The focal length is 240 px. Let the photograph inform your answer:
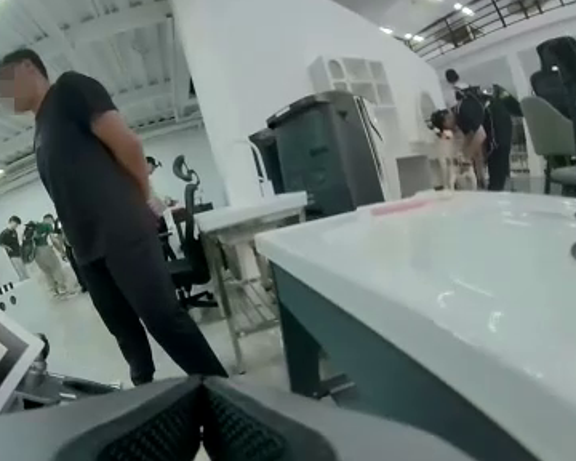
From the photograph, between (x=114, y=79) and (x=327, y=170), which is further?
(x=114, y=79)

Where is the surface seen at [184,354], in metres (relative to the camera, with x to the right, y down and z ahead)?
(-0.360, 0.461, 0.757)

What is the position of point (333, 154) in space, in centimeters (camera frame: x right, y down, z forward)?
(27.5, -44.1, 144.9)

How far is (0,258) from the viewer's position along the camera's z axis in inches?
96.50

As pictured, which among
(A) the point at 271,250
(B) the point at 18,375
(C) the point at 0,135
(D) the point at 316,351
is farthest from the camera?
(C) the point at 0,135

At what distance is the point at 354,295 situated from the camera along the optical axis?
0.17 meters

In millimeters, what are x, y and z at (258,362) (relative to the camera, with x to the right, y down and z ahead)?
(-125, 690, 1156)

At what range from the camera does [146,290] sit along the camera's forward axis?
2.220 ft

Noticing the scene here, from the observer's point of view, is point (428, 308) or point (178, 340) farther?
point (178, 340)

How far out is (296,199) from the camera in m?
1.06

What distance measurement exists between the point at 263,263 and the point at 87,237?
0.89 meters

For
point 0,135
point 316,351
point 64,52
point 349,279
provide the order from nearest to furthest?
1. point 349,279
2. point 316,351
3. point 64,52
4. point 0,135

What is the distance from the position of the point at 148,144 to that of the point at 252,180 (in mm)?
3249

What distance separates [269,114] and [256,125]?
0.21m

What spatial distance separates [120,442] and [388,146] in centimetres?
292.3

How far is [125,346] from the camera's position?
83.4cm

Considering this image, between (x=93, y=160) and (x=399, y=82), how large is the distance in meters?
3.85

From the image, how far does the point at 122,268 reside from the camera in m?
0.64

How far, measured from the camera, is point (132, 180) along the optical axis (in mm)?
688

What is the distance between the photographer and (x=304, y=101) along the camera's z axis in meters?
1.41

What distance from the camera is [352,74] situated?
2768mm

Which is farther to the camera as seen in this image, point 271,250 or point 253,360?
point 253,360

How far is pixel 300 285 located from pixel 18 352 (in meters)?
0.28
